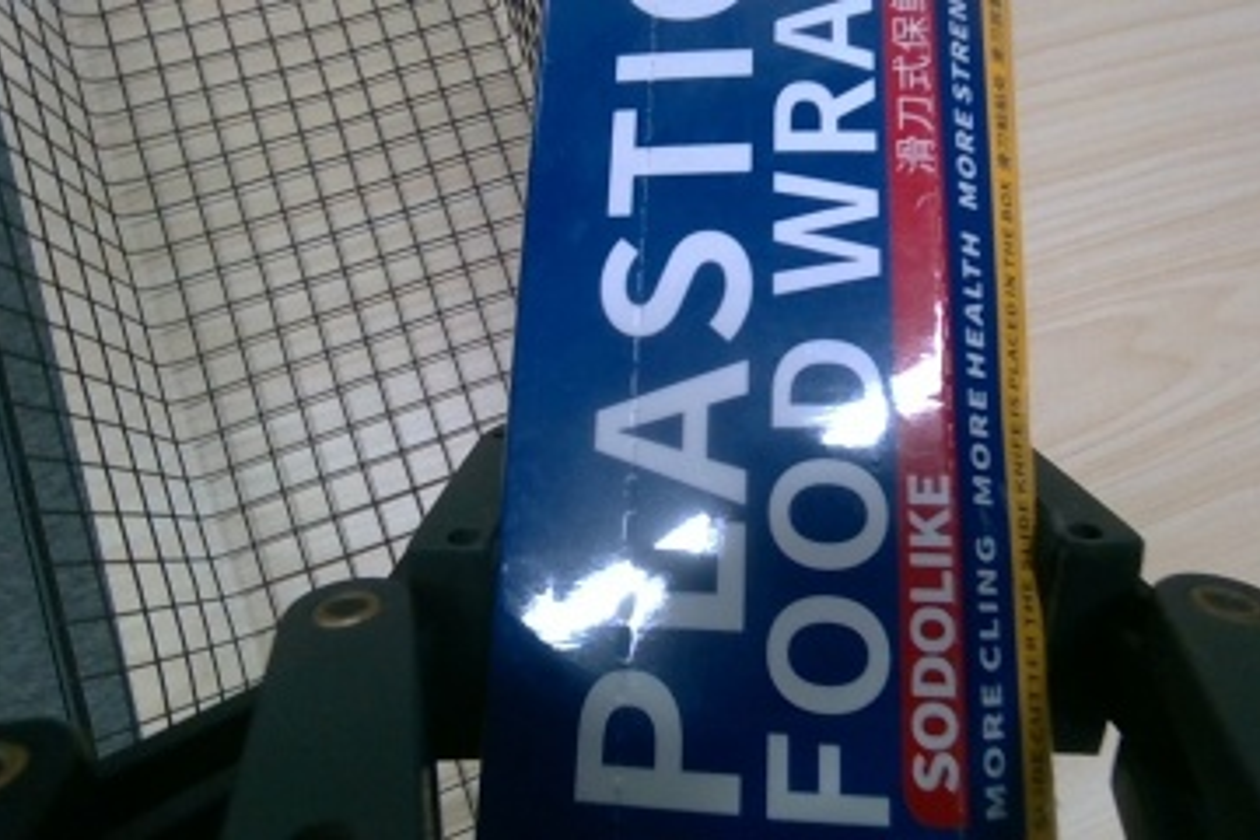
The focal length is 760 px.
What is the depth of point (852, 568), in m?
0.070
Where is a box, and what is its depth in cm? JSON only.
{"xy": [768, 435], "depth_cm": 7.3}
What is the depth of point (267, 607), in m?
0.237
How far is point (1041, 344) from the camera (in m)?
0.272
